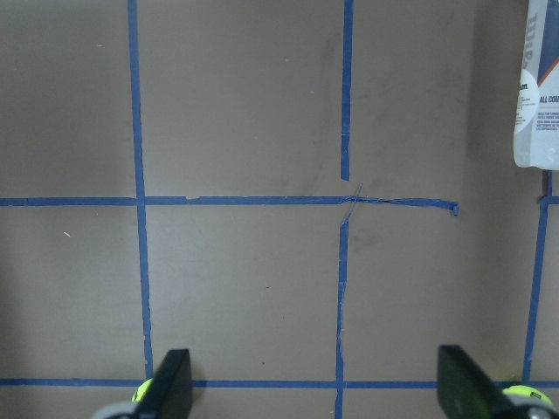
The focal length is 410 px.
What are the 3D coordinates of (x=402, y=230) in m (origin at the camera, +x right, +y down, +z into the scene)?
(0.147, 0.024, 0.492)

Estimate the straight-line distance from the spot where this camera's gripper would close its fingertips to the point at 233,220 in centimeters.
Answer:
34.2

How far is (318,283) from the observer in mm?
505

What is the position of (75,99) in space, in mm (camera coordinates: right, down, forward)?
(-238, -129, 470)

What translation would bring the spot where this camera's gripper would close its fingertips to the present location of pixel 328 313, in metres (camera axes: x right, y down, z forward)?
(0.049, 0.072, 0.351)

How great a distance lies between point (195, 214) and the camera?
492 mm

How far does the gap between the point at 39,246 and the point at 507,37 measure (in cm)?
60.5

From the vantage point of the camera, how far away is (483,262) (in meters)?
0.497

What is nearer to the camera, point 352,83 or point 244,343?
point 352,83

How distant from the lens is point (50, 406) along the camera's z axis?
1.765 feet

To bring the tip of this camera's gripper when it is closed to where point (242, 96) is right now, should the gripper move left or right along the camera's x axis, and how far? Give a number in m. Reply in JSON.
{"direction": "left", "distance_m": 0.056}

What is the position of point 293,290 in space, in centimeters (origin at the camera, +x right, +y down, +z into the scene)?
(1.7, 9.9, 50.7)

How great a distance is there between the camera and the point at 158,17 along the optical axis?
1.489 feet

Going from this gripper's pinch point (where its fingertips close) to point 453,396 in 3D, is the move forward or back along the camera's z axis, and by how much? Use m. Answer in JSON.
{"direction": "back", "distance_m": 0.029}

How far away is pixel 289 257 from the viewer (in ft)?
1.639

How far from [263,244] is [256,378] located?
17.9cm

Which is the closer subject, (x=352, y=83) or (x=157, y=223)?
(x=352, y=83)

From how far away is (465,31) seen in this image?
1.487 feet

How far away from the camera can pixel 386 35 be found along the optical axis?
0.454 metres

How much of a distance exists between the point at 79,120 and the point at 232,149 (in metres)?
0.182

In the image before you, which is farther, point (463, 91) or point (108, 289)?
point (108, 289)

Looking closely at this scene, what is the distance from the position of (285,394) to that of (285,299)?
0.427 feet

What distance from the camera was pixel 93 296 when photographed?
51.1 centimetres

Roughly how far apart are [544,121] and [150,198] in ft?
1.437

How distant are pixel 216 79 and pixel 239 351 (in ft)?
1.103
